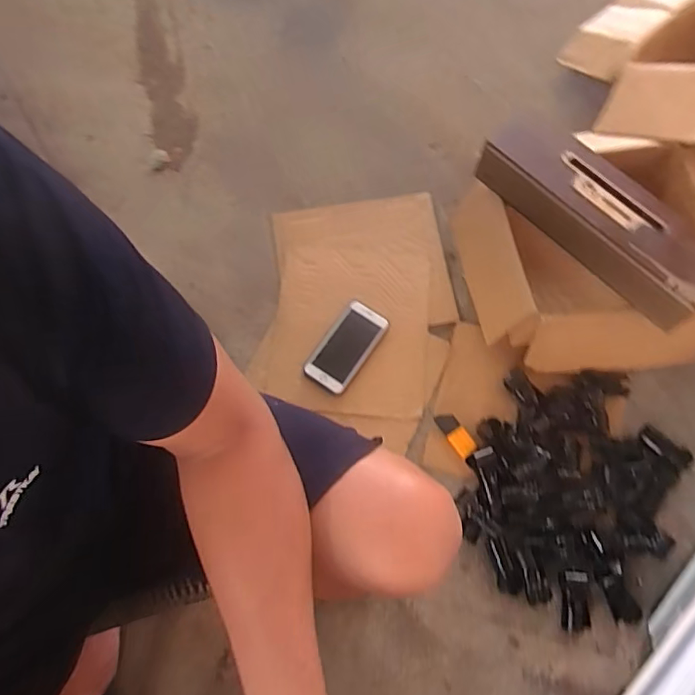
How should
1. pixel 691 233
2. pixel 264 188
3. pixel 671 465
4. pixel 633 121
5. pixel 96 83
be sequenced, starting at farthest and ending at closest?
pixel 96 83
pixel 264 188
pixel 633 121
pixel 671 465
pixel 691 233

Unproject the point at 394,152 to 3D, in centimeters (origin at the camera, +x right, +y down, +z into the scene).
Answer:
(9.5, -38.9, 105.7)

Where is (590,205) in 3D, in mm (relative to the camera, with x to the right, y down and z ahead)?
(341, -199, 742)

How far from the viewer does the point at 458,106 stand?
1.071 metres

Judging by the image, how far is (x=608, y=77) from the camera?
983 millimetres

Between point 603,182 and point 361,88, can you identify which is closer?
point 603,182

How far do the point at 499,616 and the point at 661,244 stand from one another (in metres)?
0.576

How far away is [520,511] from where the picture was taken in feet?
2.612

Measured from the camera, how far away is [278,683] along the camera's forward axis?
0.364 metres

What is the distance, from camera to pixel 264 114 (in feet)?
3.635

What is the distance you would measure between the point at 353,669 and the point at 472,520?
278 mm

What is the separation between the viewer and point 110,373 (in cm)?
29.5

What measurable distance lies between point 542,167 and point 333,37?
688 millimetres

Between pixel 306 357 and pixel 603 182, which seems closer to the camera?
pixel 603 182

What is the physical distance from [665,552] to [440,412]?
379mm

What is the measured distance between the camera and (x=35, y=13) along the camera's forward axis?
4.469 feet

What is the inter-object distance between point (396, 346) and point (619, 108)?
1.874 feet

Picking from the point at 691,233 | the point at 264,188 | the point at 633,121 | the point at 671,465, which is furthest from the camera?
the point at 264,188

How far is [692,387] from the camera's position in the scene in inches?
34.41

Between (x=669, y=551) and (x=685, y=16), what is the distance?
94.8 centimetres

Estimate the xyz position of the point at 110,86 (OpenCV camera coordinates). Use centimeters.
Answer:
(-53.6, -59.1, 119.2)

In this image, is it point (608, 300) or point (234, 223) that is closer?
point (608, 300)

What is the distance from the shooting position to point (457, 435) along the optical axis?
830 mm
